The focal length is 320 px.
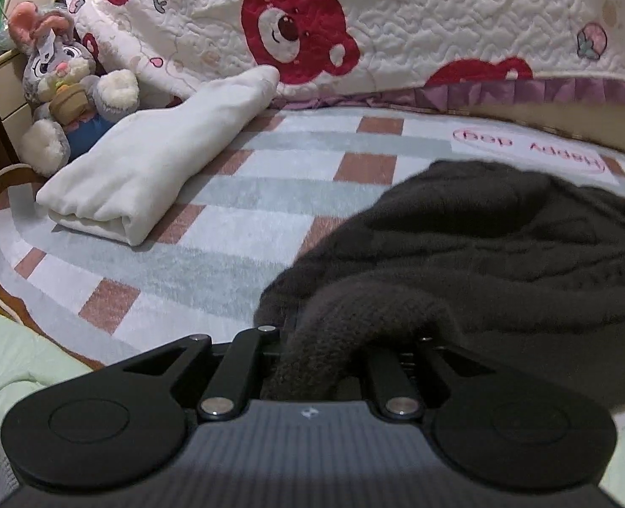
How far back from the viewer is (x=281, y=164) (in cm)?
40.1

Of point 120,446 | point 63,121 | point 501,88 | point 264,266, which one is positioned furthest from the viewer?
point 63,121

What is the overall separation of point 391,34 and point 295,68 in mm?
191

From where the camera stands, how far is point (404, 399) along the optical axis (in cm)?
6.4

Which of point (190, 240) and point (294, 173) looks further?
point (294, 173)

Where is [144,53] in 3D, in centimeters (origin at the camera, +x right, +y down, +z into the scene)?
(-39.3, -46.4, 55.2)

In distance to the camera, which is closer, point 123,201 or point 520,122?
point 123,201

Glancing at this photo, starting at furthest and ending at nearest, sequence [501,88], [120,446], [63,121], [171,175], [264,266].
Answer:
[63,121], [501,88], [171,175], [264,266], [120,446]

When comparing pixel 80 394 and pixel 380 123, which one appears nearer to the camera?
pixel 80 394

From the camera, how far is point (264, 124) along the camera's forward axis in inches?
19.97

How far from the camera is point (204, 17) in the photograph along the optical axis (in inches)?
18.81

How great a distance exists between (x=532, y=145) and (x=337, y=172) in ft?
1.036

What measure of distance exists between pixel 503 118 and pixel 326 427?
57.2cm

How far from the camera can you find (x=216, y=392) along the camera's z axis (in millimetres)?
67

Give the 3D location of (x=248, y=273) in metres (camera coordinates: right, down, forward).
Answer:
(-0.056, 0.017, 0.276)

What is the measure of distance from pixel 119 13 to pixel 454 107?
2.615 ft

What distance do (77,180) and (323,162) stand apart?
34.8 centimetres

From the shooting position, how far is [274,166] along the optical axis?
1.316 feet

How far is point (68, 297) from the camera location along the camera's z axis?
10.97 inches

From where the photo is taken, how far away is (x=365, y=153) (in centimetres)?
39.7

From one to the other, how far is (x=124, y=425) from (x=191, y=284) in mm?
236

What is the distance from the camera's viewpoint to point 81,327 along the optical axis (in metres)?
0.249

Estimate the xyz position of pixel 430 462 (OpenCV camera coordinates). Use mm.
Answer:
(21, 38, 45)
